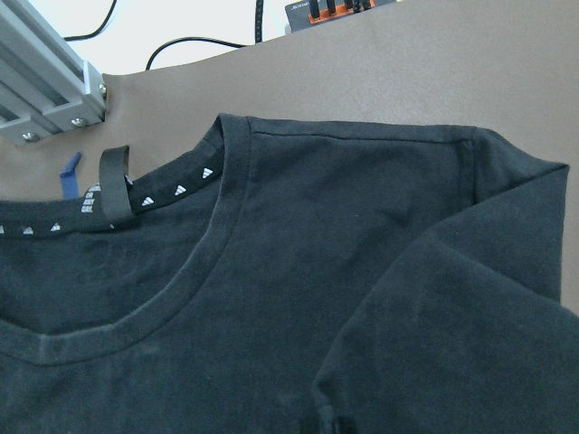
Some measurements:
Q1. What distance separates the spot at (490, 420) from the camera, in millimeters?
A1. About 181 millimeters.

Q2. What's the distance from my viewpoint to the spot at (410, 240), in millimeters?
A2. About 224 millimeters.

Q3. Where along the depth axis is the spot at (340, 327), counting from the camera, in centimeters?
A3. About 21.4 centimeters.

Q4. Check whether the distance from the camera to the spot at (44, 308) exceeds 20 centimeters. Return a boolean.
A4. True

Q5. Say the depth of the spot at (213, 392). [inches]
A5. About 8.4 inches.

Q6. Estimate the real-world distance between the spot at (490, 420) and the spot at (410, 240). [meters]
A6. About 0.090 meters.

